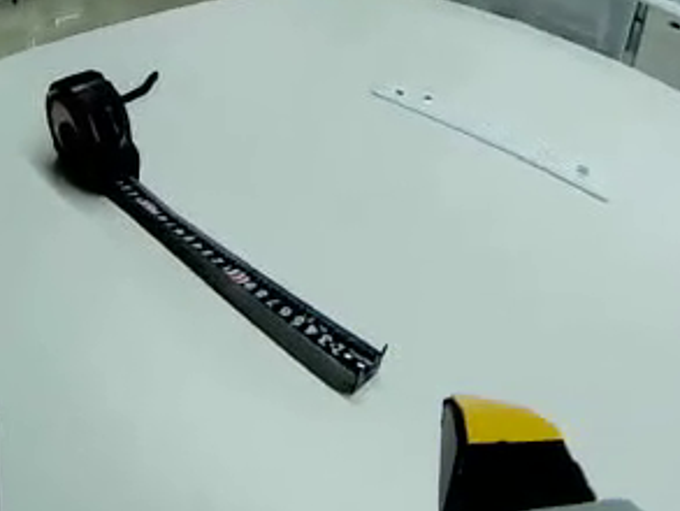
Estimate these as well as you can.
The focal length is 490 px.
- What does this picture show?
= A black tape measure with its strip extended lies on a white table, with a pale flat strip with holes further back and part of a yellow-and-black gripper at the bottom edge.
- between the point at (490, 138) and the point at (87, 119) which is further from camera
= point at (490, 138)
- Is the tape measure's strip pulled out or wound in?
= The strip is pulled out and lying across the table.
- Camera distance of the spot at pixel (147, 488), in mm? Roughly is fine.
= 201
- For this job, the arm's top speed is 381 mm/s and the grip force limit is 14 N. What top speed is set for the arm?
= 381 mm/s
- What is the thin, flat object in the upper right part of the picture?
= A pale flat strip with holes
